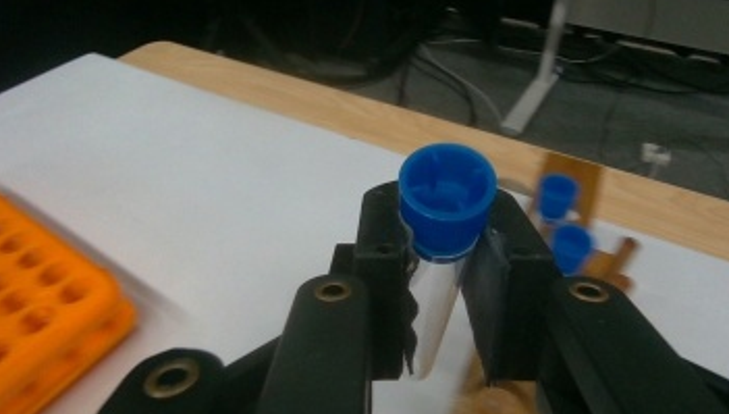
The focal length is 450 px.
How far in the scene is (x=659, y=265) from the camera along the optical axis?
0.311 m

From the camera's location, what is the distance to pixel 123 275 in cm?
33.4

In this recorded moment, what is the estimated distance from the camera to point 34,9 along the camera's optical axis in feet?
3.671

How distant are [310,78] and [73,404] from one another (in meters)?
1.468

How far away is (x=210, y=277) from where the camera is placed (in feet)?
1.075

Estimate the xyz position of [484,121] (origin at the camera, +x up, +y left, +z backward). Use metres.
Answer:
(0.294, -0.416, -1.530)

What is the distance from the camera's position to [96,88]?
53.2 cm

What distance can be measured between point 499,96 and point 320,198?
1.424 metres

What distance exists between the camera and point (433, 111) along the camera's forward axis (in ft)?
5.210

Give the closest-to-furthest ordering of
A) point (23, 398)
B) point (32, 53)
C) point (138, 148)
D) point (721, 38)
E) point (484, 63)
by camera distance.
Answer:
1. point (23, 398)
2. point (138, 148)
3. point (32, 53)
4. point (721, 38)
5. point (484, 63)

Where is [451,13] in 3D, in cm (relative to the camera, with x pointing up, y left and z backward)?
(91.4, -41.3, -208.9)

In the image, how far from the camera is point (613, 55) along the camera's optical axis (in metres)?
1.794

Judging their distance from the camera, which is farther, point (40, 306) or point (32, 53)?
point (32, 53)

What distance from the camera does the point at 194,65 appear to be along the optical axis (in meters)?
0.605

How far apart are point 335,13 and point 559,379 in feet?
5.248

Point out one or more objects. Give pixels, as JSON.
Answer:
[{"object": "blue-capped tube", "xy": [445, 202]}]

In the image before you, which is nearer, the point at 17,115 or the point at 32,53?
the point at 17,115

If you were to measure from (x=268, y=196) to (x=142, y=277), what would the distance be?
112 mm
